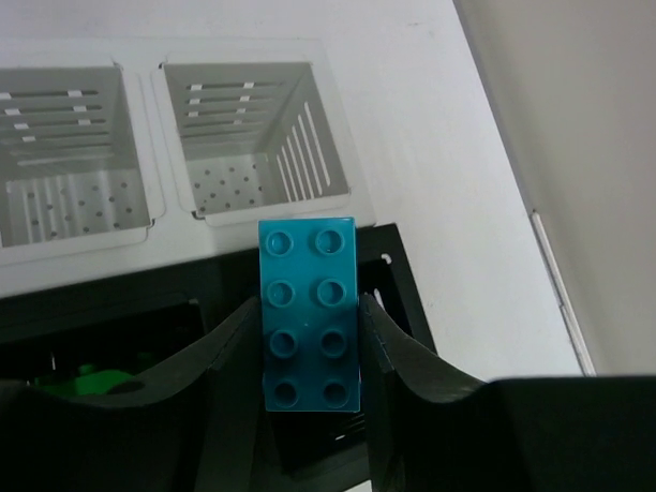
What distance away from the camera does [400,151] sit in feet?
1.293

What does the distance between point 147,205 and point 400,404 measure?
0.474 feet

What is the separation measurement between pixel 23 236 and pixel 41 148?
2.21 inches

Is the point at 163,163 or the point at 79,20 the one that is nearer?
the point at 163,163

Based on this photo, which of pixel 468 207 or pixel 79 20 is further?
pixel 468 207

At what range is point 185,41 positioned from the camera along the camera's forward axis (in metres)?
0.199

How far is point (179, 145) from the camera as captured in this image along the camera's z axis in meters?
0.184

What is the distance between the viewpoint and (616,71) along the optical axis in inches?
14.19

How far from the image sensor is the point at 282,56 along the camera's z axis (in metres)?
0.216

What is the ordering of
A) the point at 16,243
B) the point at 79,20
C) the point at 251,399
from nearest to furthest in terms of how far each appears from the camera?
the point at 251,399, the point at 16,243, the point at 79,20

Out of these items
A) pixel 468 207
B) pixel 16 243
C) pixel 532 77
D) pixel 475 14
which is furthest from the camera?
pixel 475 14

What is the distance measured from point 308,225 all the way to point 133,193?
181 millimetres

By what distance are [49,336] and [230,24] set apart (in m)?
0.311

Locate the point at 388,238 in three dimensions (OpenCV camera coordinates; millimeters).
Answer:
(30, -4, 210)

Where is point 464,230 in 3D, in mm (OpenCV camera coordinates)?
(128, -14, 396)

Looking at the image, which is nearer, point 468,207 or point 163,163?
point 163,163

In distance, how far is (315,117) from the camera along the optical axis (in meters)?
0.226

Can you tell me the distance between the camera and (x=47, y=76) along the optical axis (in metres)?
0.177

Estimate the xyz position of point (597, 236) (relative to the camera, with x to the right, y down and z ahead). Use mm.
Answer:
(255, -9, 397)

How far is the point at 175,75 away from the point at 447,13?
1.264 feet

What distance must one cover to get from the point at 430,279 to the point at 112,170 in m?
0.259

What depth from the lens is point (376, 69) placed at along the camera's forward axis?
0.412 metres

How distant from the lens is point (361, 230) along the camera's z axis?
0.206 metres
